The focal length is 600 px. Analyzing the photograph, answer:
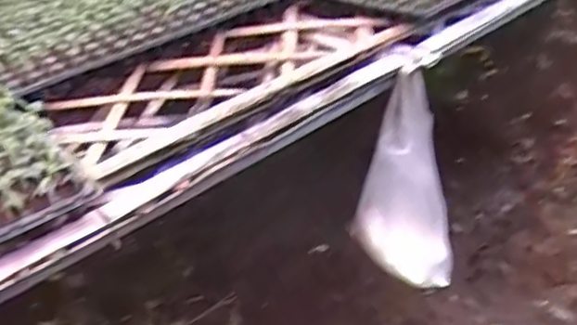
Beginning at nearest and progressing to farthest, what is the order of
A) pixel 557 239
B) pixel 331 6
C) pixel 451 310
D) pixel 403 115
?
pixel 403 115
pixel 331 6
pixel 451 310
pixel 557 239

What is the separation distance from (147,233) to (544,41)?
1.753 metres

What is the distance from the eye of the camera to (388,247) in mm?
1130

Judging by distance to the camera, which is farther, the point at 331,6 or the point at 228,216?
the point at 228,216

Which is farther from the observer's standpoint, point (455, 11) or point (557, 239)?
point (557, 239)

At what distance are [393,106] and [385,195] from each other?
0.620 ft

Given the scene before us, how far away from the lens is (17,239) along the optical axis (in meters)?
0.612

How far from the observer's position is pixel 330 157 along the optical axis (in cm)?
166.4

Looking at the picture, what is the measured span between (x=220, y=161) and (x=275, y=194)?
942mm

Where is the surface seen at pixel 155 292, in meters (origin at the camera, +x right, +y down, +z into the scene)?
(-0.368, 0.361, 1.660)

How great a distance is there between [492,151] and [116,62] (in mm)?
1247

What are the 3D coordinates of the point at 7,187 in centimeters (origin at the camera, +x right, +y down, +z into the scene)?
(-29.9, 2.6, 64.0)

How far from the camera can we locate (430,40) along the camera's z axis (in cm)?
98.9

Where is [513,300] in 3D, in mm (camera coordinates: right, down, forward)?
(596, 365, 1591)

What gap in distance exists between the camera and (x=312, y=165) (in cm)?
167.6

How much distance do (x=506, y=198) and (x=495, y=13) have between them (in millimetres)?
965

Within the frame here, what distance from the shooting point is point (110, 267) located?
1.702m

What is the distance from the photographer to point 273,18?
1.083 m

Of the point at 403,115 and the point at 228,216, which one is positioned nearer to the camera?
the point at 403,115

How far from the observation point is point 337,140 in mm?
1638

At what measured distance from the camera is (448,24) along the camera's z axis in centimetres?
102.4

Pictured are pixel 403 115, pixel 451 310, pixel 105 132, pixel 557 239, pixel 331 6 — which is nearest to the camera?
pixel 105 132

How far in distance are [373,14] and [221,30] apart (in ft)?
0.861
